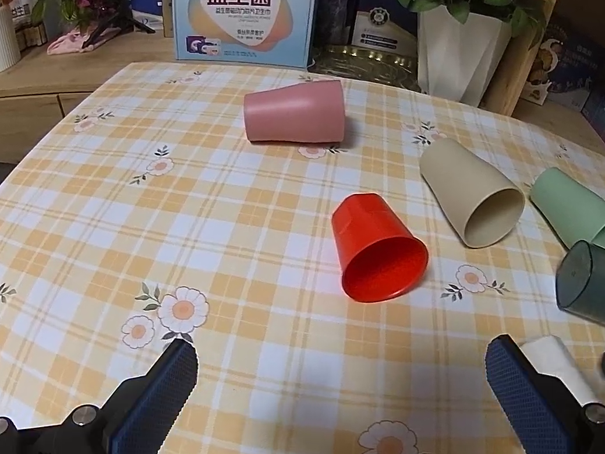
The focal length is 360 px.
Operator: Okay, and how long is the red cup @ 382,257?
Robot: ~3.3 inches.
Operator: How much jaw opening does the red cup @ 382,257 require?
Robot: ~2.3 inches.
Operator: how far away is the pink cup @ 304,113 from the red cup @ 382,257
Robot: ~6.9 inches.
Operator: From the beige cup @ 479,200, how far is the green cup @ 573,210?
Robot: ~5.4 inches.
